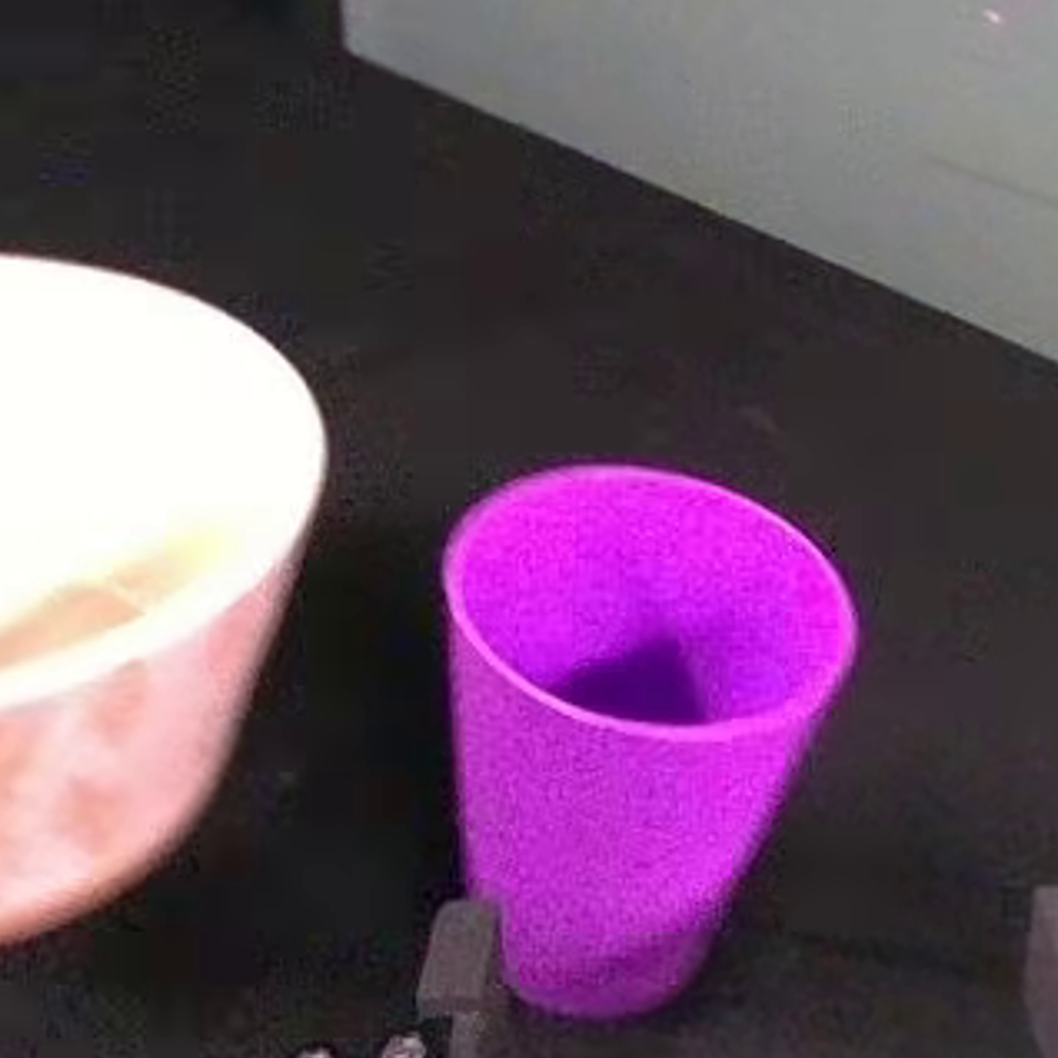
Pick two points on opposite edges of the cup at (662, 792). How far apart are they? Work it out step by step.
Real span ≈ 10.0 cm
Edges: (642, 469), (676, 994)
Span in pixels = √((676 - 642)² + (994 - 469)²) = 526 px
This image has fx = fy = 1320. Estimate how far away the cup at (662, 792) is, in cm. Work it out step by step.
Distance = focal length × real span / span in pixels = 1320 × 10.0 / 526 = 25.1 cm
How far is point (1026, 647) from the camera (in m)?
0.35
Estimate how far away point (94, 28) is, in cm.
59.4
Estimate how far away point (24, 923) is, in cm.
21.6
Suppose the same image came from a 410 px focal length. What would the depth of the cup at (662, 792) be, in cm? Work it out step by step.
Distance = focal length × real span / span in pixels = 410 × 10.0 / 526 = 7.8 cm
